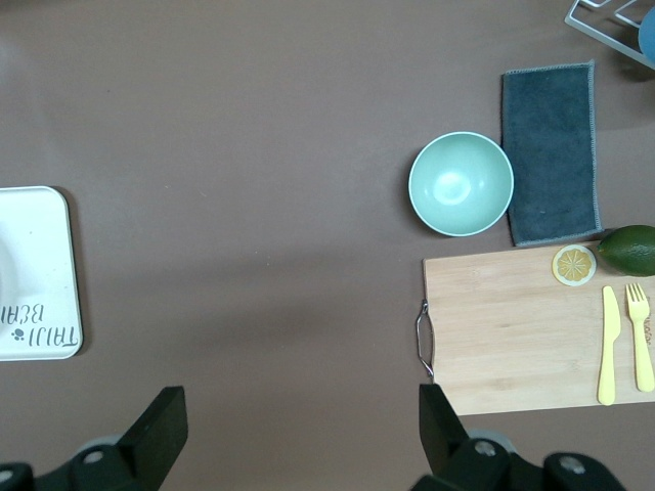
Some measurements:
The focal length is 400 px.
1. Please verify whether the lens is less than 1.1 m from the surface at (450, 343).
Yes
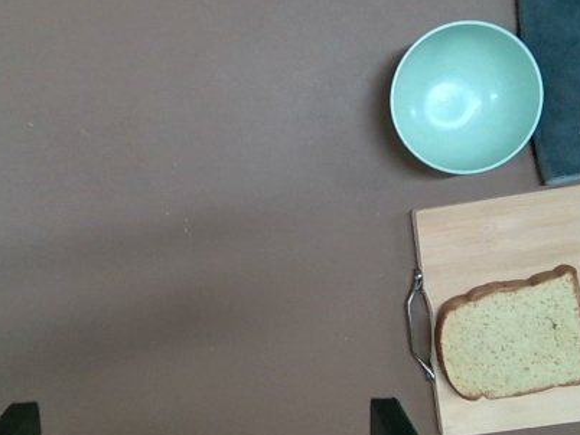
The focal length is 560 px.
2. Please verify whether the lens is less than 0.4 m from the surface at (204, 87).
No
